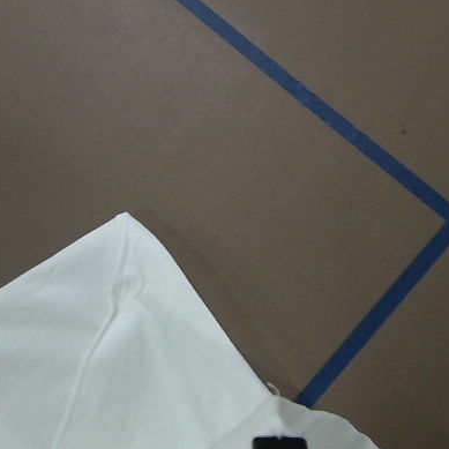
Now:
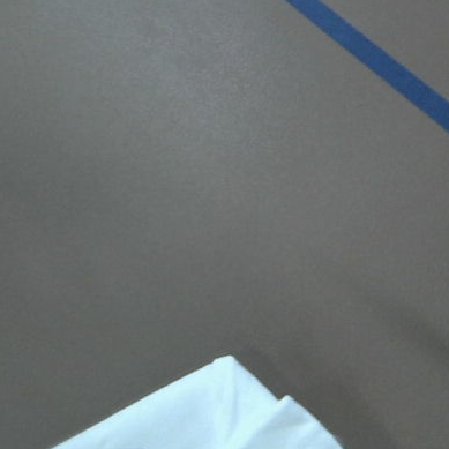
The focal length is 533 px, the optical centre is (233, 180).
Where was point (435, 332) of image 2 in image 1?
[249, 191]
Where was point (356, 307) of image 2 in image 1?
[203, 180]
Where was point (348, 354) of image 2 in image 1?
[198, 208]
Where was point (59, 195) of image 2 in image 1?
[17, 122]
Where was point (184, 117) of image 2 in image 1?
[96, 67]
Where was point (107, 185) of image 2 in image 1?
[48, 114]
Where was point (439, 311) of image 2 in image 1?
[251, 179]
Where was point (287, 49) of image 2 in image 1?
[162, 20]
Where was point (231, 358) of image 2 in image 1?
[126, 213]
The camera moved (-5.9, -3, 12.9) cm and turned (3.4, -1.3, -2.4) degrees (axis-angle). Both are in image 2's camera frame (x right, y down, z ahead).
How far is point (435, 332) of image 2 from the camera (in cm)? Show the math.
Match in image 1: (249, 191)
Lens distortion: small
Without the rotation = (249, 191) rotated by (-3.4, 1.3, 2.4) degrees = (260, 224)
Shift in x = 260 - 435 = -175 px
Pixels from centre = 260 - 233 = 27 px
Depth = (focal length * move right - pixels from centre * move ahead) / shift = (533 * (-5.9) - 27 * 12.9) / (-175) = (-3144.7 - 348.3) / (-175) = -3493 / (-175) = 20.0 cm
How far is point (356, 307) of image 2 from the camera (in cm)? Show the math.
Match in image 1: (203, 180)
Lens distortion: small
Without the rotation = (203, 180) rotated by (-3.4, 1.3, 2.4) degrees = (214, 211)
Shift in x = 214 - 356 = -142 px
Pixels from centre = 214 - 233 = -19 px
Depth = (focal length * move right - pixels from centre * move ahead) / shift = (533 * (-5.9) - (-19) * 12.9) / (-142) = (-3144.7 - (-245.1)) / (-142) = -2899.6 / (-142) = 20.4 cm
